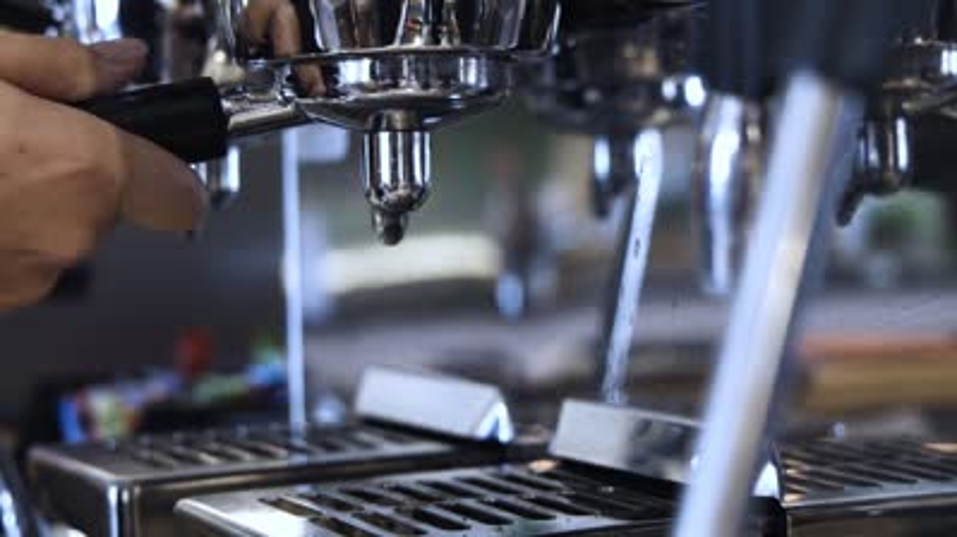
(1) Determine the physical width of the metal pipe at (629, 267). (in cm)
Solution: 1.0 centimetres.
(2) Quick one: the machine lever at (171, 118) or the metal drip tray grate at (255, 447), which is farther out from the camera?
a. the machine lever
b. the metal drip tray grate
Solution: b
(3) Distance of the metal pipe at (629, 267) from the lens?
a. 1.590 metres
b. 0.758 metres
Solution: b
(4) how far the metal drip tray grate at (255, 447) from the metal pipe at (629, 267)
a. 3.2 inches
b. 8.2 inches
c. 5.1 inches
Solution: c
